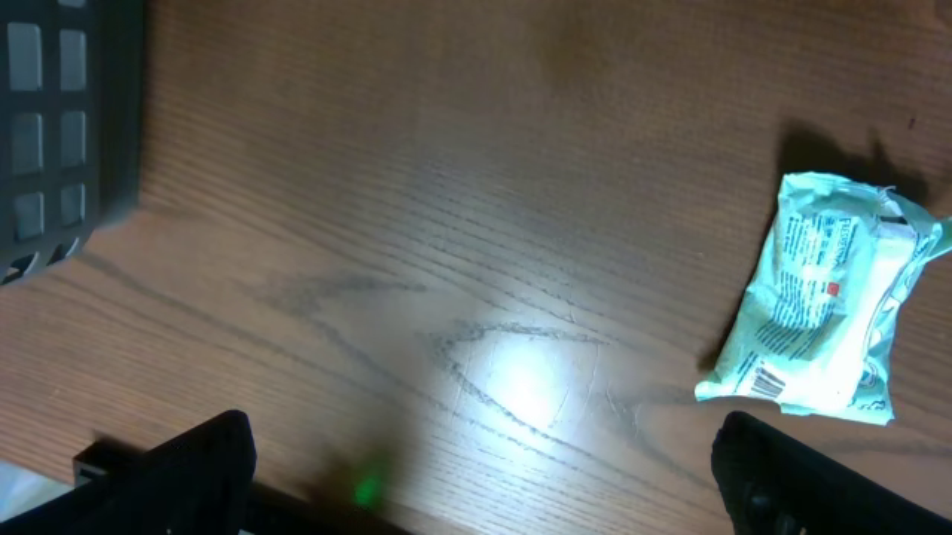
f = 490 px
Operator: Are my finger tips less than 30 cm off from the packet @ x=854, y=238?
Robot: yes
